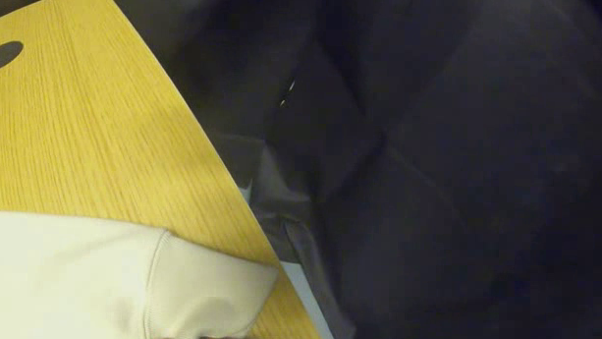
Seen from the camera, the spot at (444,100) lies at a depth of 38.3 cm.
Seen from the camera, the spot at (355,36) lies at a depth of 45.9 cm.
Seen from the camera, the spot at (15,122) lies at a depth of 15.8 cm.
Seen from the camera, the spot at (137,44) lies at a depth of 22.6 cm.
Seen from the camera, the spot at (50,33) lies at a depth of 21.7 cm.
